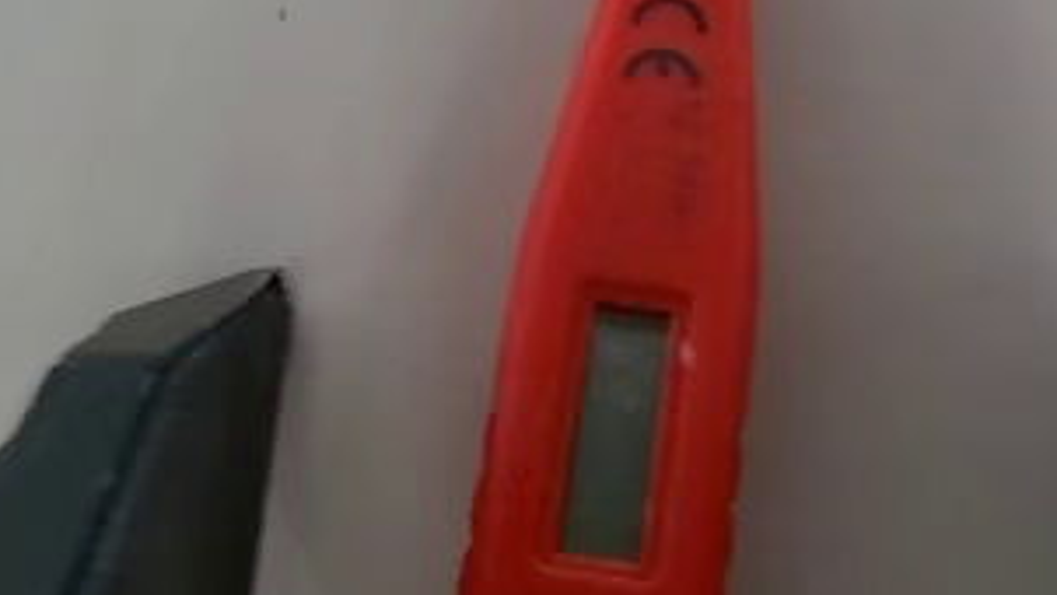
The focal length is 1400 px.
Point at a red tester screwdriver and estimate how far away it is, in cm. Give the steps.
Pixel: (638, 421)
Opposite edges: (510, 302), (751, 343)
Span in pixels = √((751 - 510)² + (343 - 302)²) = 244 px
Real span ≈ 1.6 cm
Depth = focal length × real span / span in pixels = 1400 × 1.6 / 244 = 9.2 cm
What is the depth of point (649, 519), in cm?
8.9
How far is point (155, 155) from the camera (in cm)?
10.8
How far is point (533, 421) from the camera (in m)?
0.091
